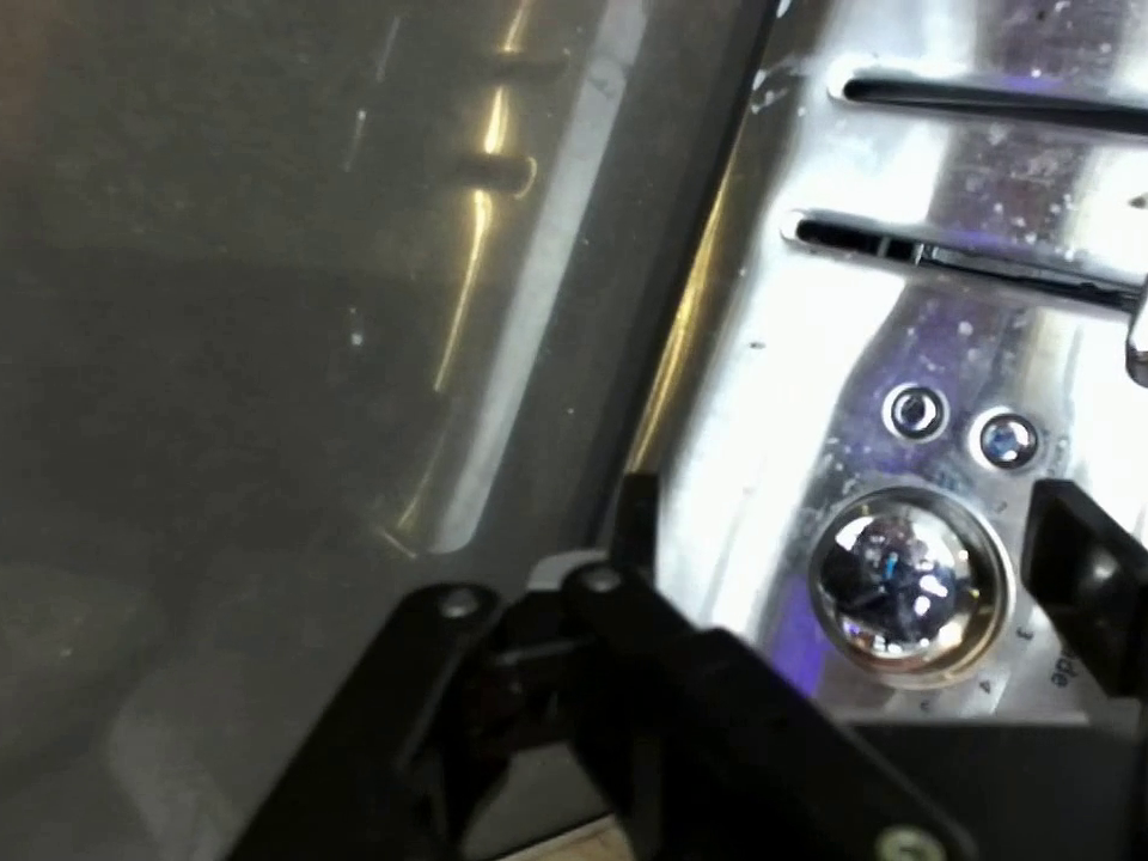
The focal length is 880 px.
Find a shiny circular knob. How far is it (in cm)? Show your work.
Location: (911, 581)
Opposite edges: (830, 527), (990, 641)
Size in pixels = sqrt((990 - 830)**2 + (641 - 527)**2) = 196 px
Actual size ~ 3.8 cm
Distance from the camera = focal length * actual size / size in pixels = 880 * 3.8 / 196 = 17.1 cm
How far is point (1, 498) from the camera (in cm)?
14.5
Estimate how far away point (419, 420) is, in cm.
20.4
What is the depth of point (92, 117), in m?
0.139
